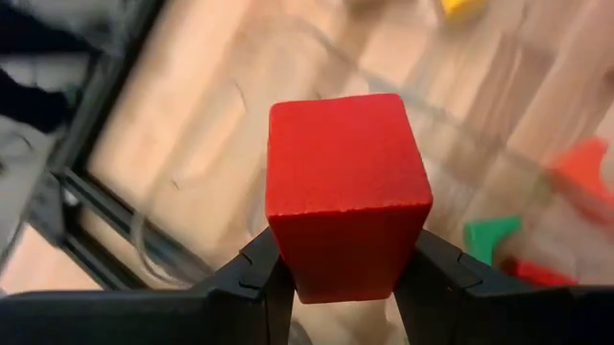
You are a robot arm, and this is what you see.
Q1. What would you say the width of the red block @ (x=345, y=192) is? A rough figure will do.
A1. approx. 3 centimetres

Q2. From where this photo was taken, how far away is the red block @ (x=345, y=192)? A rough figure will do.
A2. approx. 6 centimetres

